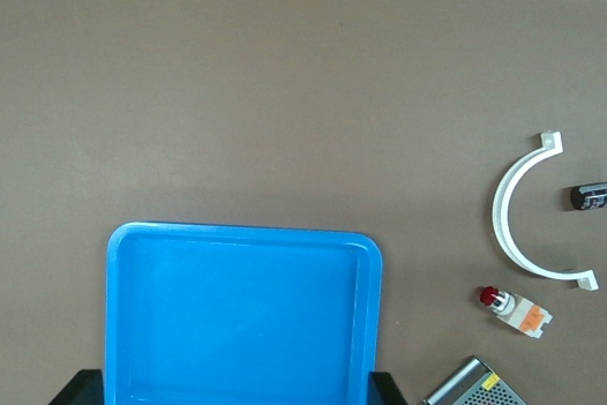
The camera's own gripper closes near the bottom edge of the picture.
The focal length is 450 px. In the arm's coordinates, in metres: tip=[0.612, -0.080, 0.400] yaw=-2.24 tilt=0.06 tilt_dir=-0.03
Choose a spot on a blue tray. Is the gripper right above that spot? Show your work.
Blue tray: at (242, 327)
Spot straight below the gripper: (266, 262)
Gap right in the image ~ -0.032 m
Gap up in the image ~ -0.083 m
Image right, in the arm's axes = (cos(yaw), sin(yaw)) = (cos(-2.24), sin(-2.24)) = (-0.620, -0.784)
Image up, in the arm's axes = (-sin(yaw), cos(yaw)) = (0.784, -0.620)
Move = gap right * image right + gap up * image up = -0.032 * (-0.620, -0.784) + (-0.083) * (0.784, -0.620) = (-0.045, 0.077) m
Goal = tip + move = (0.612, -0.080) + (-0.045, 0.077) = (0.567, -0.003) m
Distance to move = sqrt((-0.045)**2 + 0.077**2) = 0.089 m
Lined up (within 0.02 m)? 0.089 >= 0.02, so no
